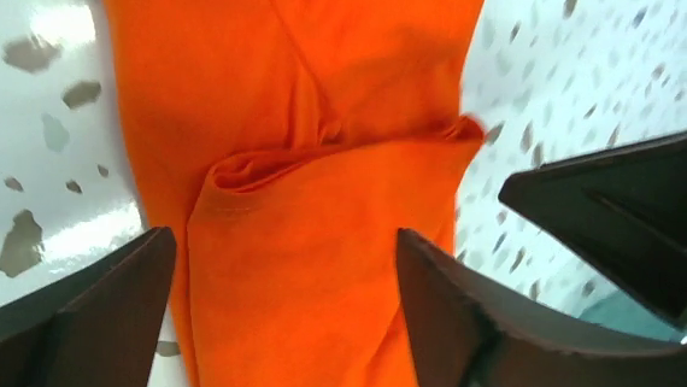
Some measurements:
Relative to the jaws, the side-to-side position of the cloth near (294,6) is 0.3 centimeters right.
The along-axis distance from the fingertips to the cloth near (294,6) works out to 9.5 centimeters.
